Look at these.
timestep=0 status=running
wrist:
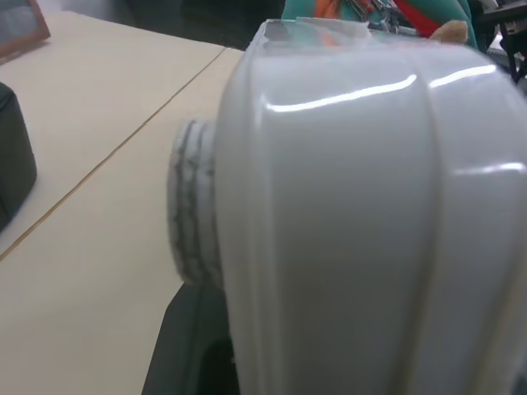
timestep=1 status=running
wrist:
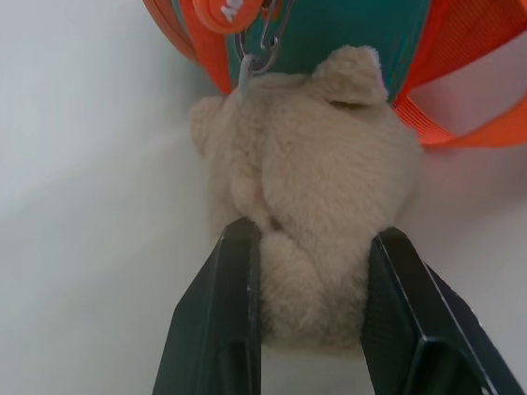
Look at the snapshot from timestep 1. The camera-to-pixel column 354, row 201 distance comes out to eight centimetres.
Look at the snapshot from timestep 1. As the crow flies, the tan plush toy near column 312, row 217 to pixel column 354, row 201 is one centimetre.
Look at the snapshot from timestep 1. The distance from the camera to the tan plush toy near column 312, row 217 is eight centimetres.
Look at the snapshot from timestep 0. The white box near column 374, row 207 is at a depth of five centimetres.
